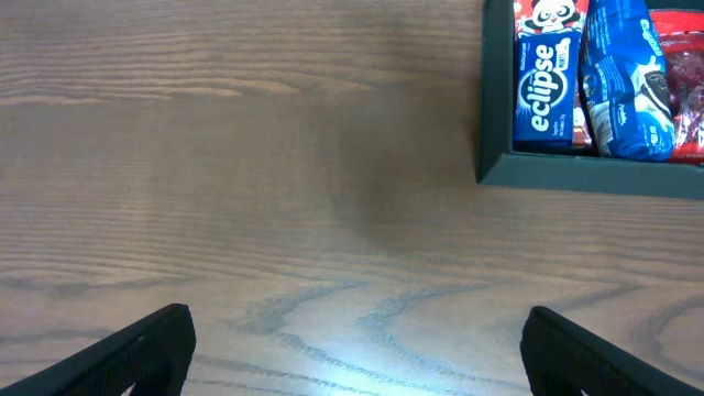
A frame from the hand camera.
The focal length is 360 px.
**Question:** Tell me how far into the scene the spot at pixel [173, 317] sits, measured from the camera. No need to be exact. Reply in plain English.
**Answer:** The z-distance from the camera to the spot at pixel [173, 317] is 87 millimeters.

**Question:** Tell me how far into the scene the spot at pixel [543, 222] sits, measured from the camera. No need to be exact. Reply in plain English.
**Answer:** The z-distance from the camera to the spot at pixel [543, 222] is 296 millimeters.

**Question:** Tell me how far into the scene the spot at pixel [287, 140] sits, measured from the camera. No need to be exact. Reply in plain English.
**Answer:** The z-distance from the camera to the spot at pixel [287, 140] is 341 millimeters.

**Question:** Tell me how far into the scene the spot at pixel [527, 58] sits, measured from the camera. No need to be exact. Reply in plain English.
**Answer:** The z-distance from the camera to the spot at pixel [527, 58] is 253 millimeters.

